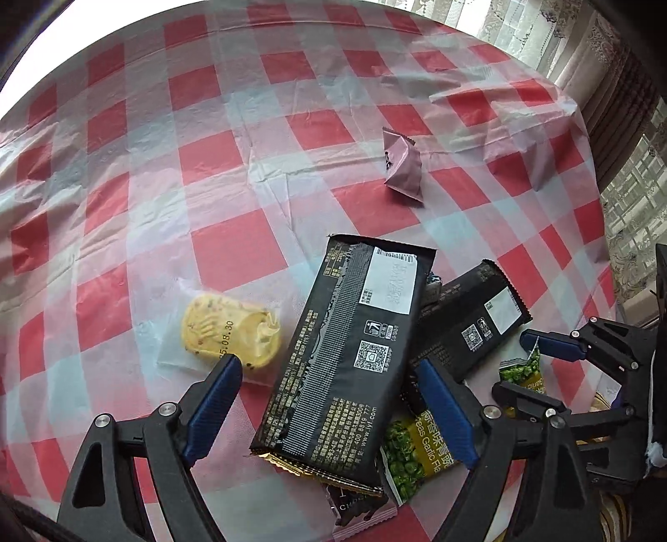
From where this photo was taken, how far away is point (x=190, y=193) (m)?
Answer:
0.177 meters.
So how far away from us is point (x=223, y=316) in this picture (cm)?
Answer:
12.7 centimeters.
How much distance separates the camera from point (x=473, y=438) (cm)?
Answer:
5.7 centimeters.
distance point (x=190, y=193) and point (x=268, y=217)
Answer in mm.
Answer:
74 millimeters.
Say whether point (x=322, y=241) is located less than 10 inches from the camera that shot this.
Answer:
Yep.
